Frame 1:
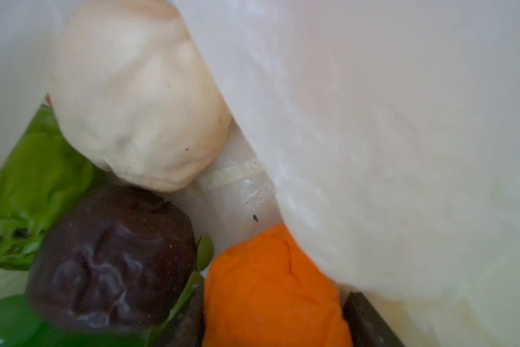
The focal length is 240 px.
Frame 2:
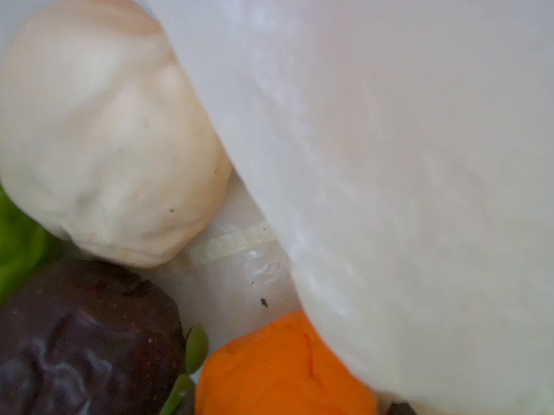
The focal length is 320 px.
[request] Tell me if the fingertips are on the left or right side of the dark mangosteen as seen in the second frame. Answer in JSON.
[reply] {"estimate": "right"}
